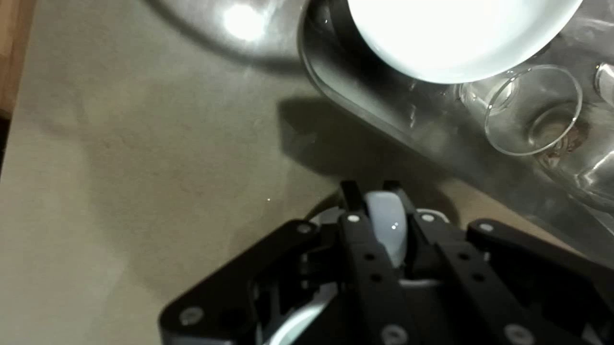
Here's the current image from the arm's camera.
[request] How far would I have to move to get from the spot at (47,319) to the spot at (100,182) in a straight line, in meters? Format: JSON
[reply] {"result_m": 0.140}
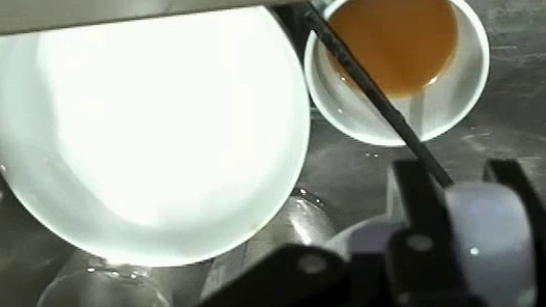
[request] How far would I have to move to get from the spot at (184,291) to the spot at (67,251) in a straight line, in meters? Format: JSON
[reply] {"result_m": 0.076}
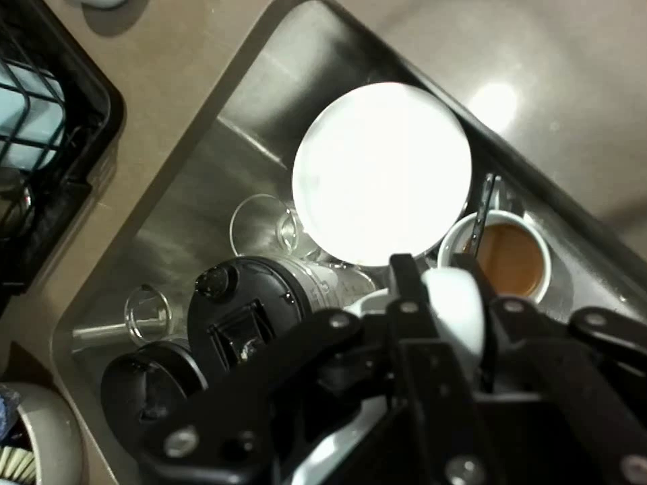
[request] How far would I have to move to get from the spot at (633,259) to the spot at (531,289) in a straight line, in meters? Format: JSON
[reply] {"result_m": 0.148}
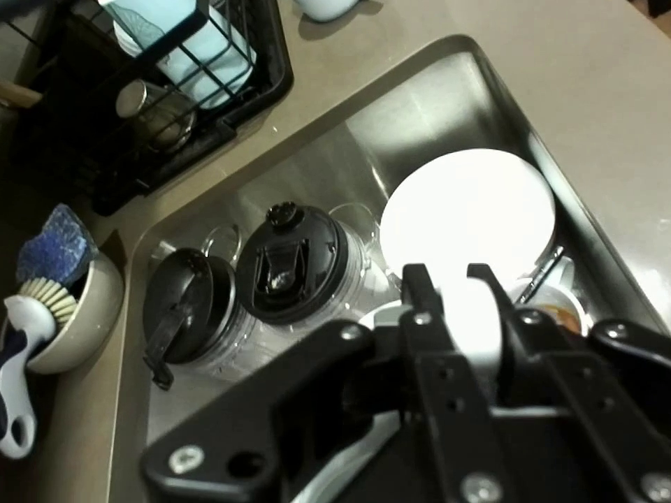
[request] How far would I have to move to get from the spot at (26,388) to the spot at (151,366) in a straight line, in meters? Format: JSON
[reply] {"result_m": 0.120}
